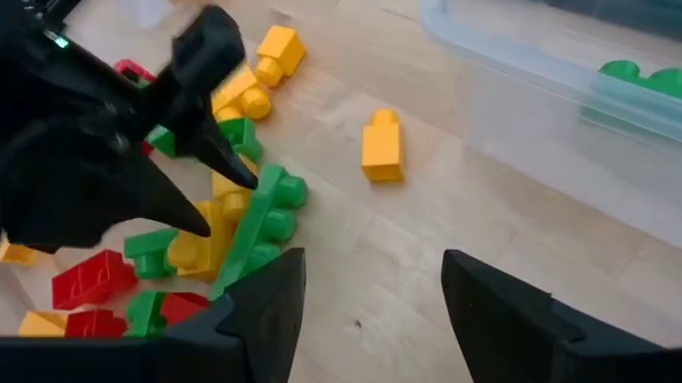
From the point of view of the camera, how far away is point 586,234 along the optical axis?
0.868 ft

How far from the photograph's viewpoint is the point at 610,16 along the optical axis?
31.0 cm

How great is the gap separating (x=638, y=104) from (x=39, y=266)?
1.756 feet

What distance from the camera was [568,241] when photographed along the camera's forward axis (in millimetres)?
266

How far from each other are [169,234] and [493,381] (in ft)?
1.039

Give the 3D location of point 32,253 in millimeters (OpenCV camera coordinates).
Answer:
(-343, 70, 409)

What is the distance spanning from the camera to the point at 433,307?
27.6cm

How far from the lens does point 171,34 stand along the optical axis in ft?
1.612

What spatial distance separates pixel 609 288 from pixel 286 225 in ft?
0.794

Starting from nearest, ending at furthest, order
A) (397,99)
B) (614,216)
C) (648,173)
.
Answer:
1. (648,173)
2. (614,216)
3. (397,99)

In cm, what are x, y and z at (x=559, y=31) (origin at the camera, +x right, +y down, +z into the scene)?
(19.4, -14.2, 32.7)

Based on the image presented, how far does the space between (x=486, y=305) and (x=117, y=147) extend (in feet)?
0.598

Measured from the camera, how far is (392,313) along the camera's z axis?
28.3cm

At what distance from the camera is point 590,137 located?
9.05 inches

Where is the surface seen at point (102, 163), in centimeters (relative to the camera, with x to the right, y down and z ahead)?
(-11.6, -1.4, 18.0)

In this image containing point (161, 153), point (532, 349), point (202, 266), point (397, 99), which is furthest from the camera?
point (161, 153)

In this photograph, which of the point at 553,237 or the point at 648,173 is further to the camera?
the point at 553,237

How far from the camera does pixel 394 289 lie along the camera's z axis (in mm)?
289

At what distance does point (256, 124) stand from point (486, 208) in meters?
0.241

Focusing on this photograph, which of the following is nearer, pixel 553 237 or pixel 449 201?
pixel 553 237

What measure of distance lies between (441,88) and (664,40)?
0.175 m

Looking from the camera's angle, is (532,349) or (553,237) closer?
(532,349)

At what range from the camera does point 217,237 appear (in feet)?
1.039
